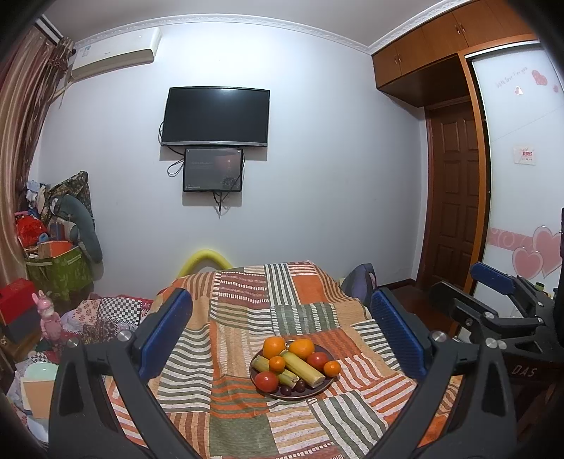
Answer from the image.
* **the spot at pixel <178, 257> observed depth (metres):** 1.39
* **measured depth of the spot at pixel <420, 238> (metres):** 2.02
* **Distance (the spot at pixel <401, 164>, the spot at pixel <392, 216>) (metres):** 0.52
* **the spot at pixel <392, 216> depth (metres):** 1.89
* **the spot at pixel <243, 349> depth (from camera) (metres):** 0.49
